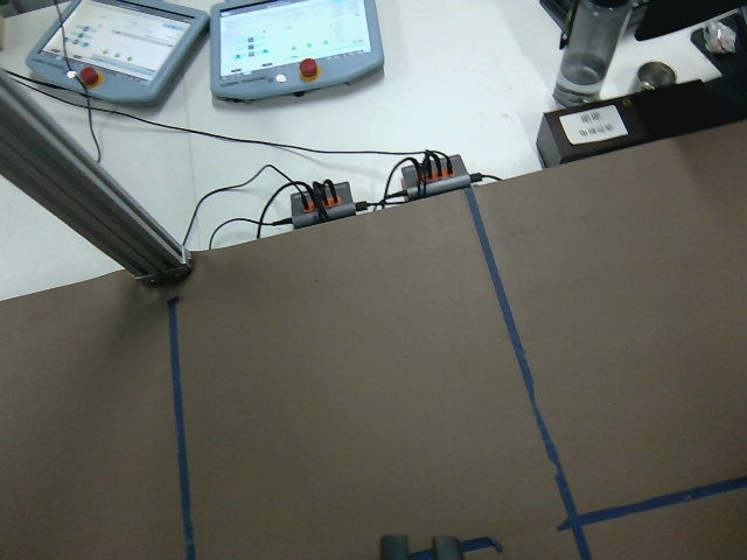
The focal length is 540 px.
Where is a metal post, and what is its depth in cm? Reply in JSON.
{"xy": [81, 188], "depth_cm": 51.2}
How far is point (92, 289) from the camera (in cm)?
69.9
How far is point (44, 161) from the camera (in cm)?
47.2
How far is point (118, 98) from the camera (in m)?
0.921
